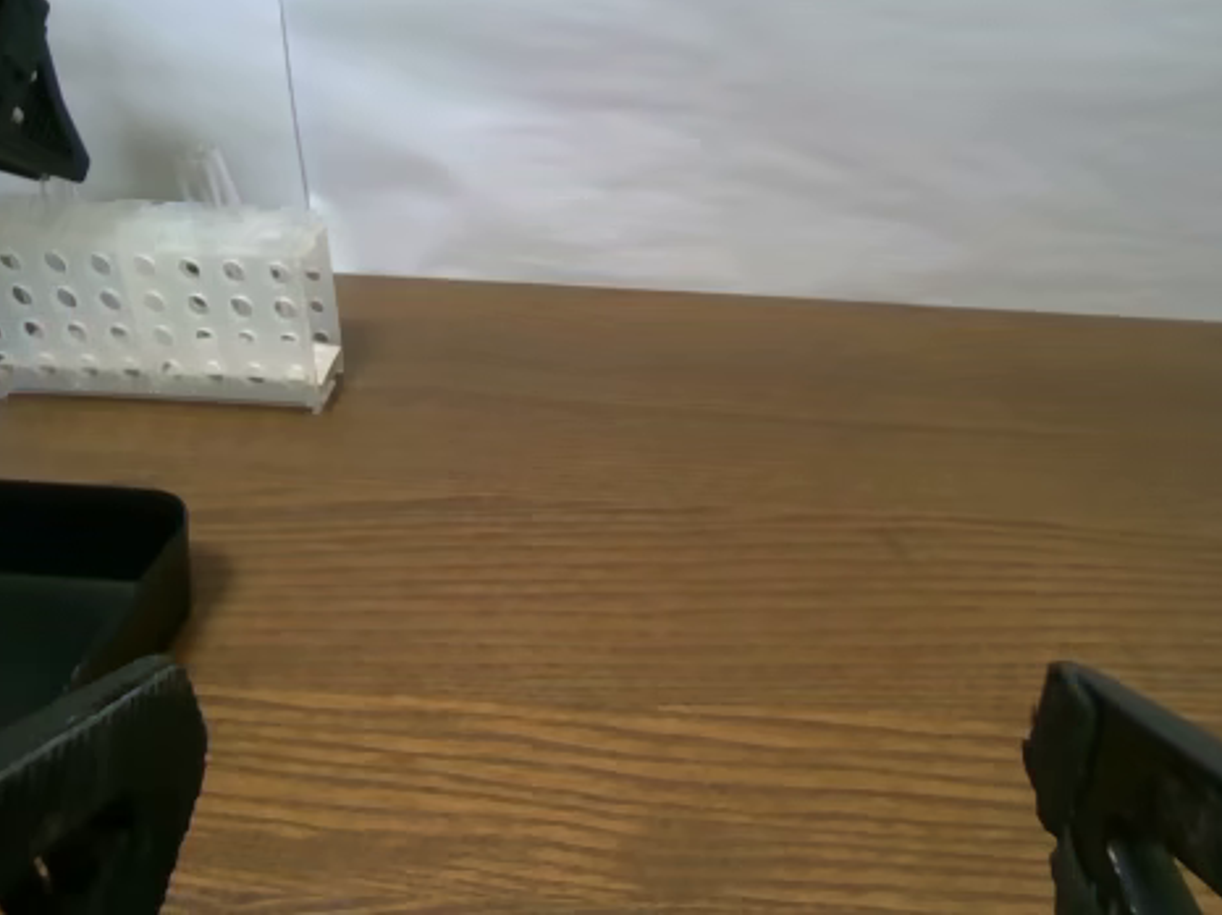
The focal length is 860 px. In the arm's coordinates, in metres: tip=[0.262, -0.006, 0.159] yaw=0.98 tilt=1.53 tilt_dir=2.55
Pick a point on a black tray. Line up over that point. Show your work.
Black tray: at (14, 588)
Spot straight below the gripper: below the picture
Offset right in the picture ≈ -0.233 m
Offset up in the picture ≈ 0.188 m
Picture right, in the arm's axes = (cos(yaw), sin(yaw)) = (cos(0.98), sin(0.98)) = (0.557, 0.830)
Picture up, in the arm's axes = (-sin(yaw), cos(yaw)) = (-0.830, 0.557)
Move = offset right · picture right + offset up · picture up = -0.233 · (0.557, 0.830) + 0.188 · (-0.830, 0.557) = (-0.286, -0.089) m
Target = tip + move = (0.262, -0.006) + (-0.286, -0.089) = (-0.024, -0.095) m
Length of the move = √((-0.286)² + (-0.089)²) = 0.300 m
Lined up before the move (within 0.02 m)? 0.300 ≥ 0.02, so no
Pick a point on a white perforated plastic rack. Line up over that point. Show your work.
White perforated plastic rack: at (129, 297)
Spot straight below the gripper: below the picture
Offset right in the picture ≈ -0.247 m
Offset up in the picture ≈ 0.338 m
Picture right, in the arm's axes = (cos(yaw), sin(yaw)) = (cos(0.98), sin(0.98)) = (0.557, 0.830)
Picture up, in the arm's axes = (-sin(yaw), cos(yaw)) = (-0.830, 0.557)
Move = offset right · picture right + offset up · picture up = -0.247 · (0.557, 0.830) + 0.338 · (-0.830, 0.557) = (-0.418, -0.017) m
Target = tip + move = (0.262, -0.006) + (-0.418, -0.017) = (-0.156, -0.023) m
Length of the move = √((-0.418)² + (-0.017)²) = 0.418 m
Lined up before the move (within 0.02 m)? 0.418 ≥ 0.02, so no
